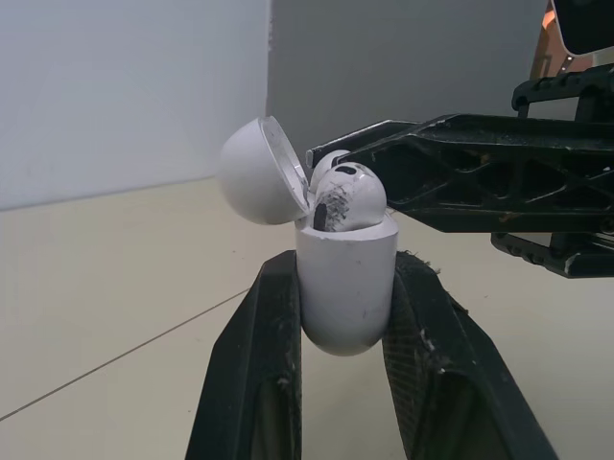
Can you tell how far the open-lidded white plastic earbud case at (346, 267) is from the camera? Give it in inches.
3 inches
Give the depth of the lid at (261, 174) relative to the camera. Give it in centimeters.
7 centimeters
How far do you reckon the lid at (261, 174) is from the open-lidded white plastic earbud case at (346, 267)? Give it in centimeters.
2 centimeters
